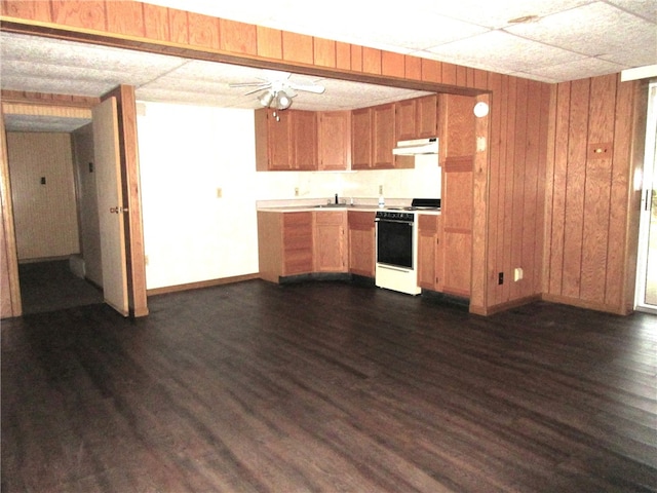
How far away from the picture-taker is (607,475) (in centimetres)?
219

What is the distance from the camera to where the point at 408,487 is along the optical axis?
2.11m

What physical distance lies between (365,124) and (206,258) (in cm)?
283

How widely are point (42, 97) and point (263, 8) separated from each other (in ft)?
11.4

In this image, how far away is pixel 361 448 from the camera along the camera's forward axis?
244 cm

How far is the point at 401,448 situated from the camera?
2.43 metres

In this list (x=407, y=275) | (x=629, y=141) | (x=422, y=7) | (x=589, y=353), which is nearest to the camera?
(x=422, y=7)

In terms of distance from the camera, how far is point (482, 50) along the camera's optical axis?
365 cm

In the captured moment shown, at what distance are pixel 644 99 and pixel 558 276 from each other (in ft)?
6.42

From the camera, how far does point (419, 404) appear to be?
291 centimetres

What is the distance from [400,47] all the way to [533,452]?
110 inches

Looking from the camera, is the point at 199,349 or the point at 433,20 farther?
the point at 199,349

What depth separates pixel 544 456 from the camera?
2336mm

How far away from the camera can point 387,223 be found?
5.88 m

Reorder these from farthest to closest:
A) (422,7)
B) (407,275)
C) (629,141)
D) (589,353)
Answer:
(407,275), (629,141), (589,353), (422,7)

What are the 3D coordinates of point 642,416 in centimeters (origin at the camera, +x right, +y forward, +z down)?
(183, 272, 99)

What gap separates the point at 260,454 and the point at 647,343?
3401 mm

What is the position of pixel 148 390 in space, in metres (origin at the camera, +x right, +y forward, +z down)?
(-1.22, 3.16, 0.98)

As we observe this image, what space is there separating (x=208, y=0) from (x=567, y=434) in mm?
3037

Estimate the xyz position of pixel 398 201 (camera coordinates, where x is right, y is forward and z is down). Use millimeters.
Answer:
(976, 6488, -620)

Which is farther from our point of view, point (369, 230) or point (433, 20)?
point (369, 230)

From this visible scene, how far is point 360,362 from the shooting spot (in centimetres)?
359

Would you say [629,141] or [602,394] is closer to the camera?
[602,394]
